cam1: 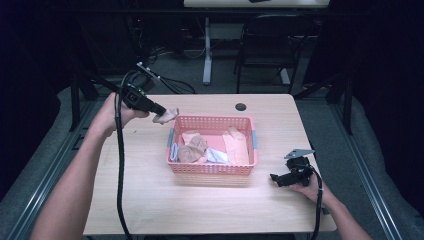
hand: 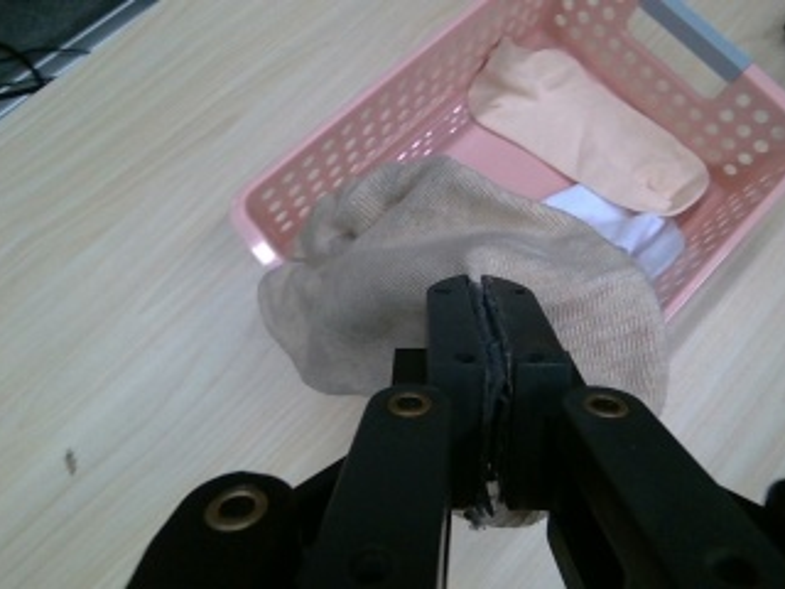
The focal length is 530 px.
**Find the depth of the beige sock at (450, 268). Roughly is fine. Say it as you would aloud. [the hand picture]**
thirteen centimetres

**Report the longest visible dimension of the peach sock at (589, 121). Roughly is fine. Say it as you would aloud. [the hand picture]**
eighteen centimetres

